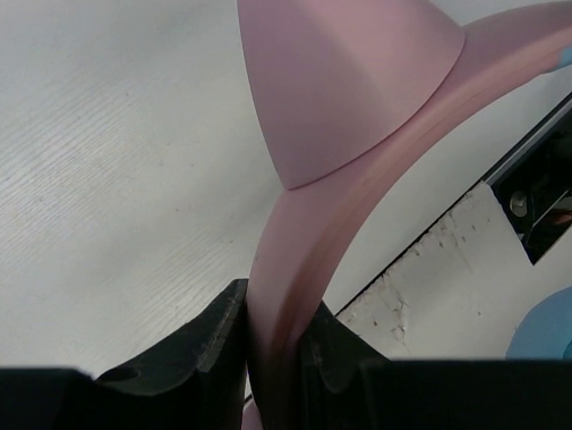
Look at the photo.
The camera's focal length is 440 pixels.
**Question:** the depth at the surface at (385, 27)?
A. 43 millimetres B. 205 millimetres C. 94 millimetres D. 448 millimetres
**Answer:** C.

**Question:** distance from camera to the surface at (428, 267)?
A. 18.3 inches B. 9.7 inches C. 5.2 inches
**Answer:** A.

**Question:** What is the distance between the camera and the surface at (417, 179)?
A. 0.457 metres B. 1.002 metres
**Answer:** A.

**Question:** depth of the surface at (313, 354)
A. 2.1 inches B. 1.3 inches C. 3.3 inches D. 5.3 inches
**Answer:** C.

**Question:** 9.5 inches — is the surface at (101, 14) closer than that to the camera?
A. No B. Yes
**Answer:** A.

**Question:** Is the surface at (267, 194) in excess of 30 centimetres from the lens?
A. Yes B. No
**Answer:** A.

